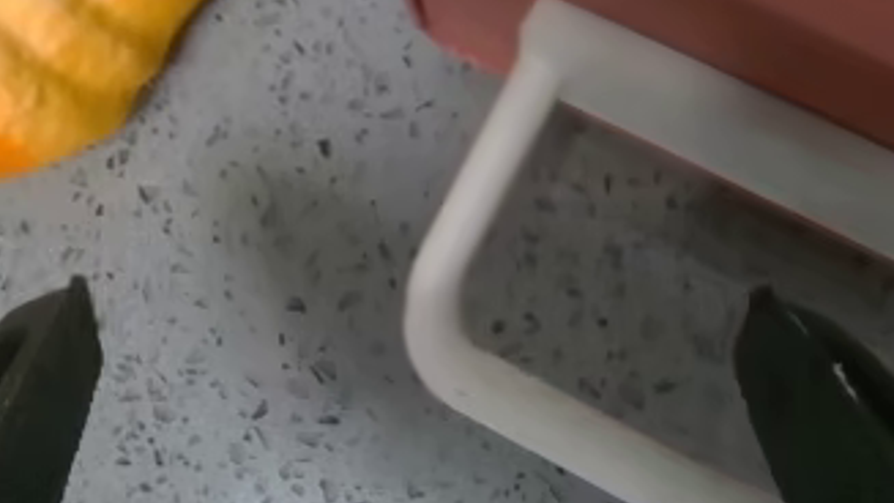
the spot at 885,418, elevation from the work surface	6.7 cm
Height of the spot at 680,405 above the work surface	0.0 cm
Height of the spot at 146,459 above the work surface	0.0 cm
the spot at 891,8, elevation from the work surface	7.9 cm
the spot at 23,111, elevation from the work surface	3.1 cm
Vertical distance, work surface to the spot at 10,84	3.5 cm
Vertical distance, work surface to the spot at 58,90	2.9 cm
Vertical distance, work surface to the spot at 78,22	3.2 cm
